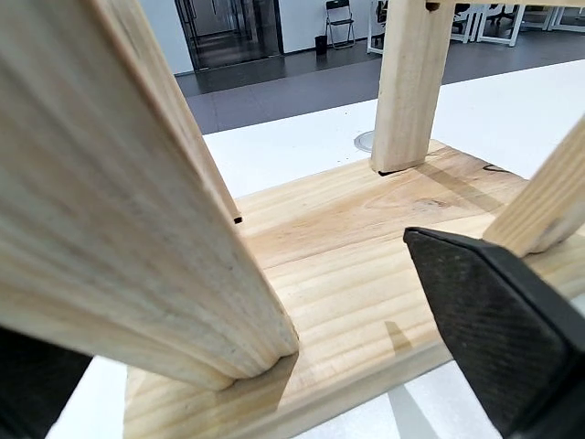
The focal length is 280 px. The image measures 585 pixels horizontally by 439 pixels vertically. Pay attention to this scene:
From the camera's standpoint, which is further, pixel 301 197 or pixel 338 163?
pixel 338 163

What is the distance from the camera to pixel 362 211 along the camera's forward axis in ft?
0.66

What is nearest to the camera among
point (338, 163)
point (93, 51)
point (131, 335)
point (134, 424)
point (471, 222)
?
point (93, 51)

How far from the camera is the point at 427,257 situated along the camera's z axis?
0.08 m

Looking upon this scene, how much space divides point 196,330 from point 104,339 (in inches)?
0.87

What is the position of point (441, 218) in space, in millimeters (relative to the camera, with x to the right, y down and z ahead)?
(100, -8, 183)

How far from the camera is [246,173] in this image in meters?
0.32

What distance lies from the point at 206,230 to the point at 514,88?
0.57 metres

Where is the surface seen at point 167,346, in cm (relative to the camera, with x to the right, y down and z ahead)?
(-3.5, 3.3, 7.9)

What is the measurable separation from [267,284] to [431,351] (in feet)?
0.27

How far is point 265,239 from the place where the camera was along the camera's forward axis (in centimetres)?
19.1

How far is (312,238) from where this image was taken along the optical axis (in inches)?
7.27

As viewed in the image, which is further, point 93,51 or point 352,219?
point 352,219

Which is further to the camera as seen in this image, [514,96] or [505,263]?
[514,96]

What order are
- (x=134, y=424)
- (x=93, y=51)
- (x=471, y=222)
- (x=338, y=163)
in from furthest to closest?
(x=338, y=163) → (x=471, y=222) → (x=134, y=424) → (x=93, y=51)

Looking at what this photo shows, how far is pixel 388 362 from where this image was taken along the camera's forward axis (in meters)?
0.12

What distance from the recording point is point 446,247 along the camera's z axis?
7.3cm

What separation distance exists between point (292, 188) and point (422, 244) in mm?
166

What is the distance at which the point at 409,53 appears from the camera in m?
0.19

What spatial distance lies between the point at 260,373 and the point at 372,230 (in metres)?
0.11

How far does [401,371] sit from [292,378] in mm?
47

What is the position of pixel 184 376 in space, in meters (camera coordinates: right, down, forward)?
(-0.037, 0.051, 0.097)

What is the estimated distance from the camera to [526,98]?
0.39m
